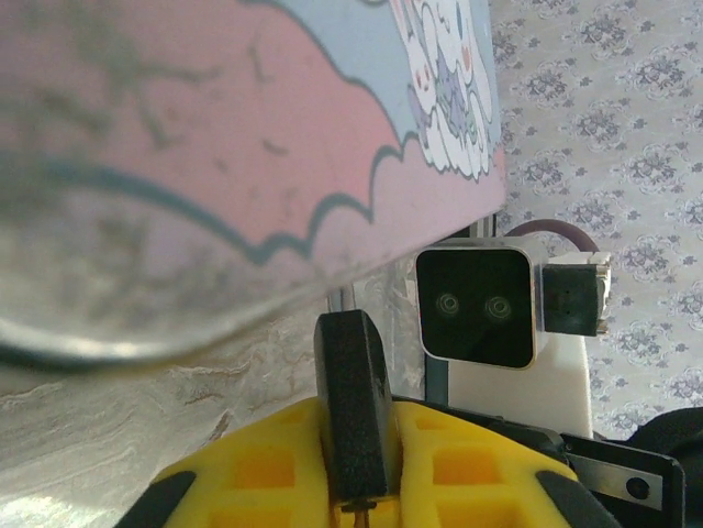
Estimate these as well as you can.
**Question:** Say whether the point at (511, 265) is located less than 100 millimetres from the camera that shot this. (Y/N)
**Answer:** N

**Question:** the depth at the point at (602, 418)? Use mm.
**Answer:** I'd estimate 610 millimetres.

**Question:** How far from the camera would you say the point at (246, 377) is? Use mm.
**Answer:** That's 167 millimetres.

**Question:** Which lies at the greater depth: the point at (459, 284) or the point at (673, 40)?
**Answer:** My answer is the point at (673, 40).

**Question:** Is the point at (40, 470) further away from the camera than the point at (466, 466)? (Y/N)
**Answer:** Y

